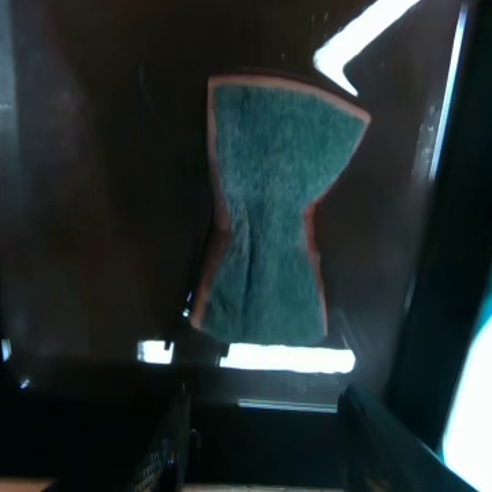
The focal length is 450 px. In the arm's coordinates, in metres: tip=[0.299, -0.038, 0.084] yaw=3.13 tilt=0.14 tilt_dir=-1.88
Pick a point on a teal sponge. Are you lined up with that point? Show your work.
Teal sponge: pixel (286, 130)
Going straight down, the gripper lands at: (255, 284)
Offset right in the image ≈ 0.009 m
Offset up in the image ≈ 0.053 m
Image right, in the arm's axes = (cos(yaw), sin(yaw)) = (cos(3.13), sin(3.13)) = (-1.000, 0.012)
Image up, in the arm's axes = (-sin(yaw), cos(yaw)) = (-0.012, -1.000)
Move = offset right × image right + offset up × image up = 0.009 × (-1.000, 0.012) + 0.053 × (-0.012, -1.000) = (-0.010, -0.053) m
Target = tip + move = (0.299, -0.038) + (-0.010, -0.053) = (0.289, -0.091) m
Distance to move = √((-0.010)² + (-0.053)²) = 0.054 m
Lined up (within 0.02 m)? 0.054 ≥ 0.02, so no
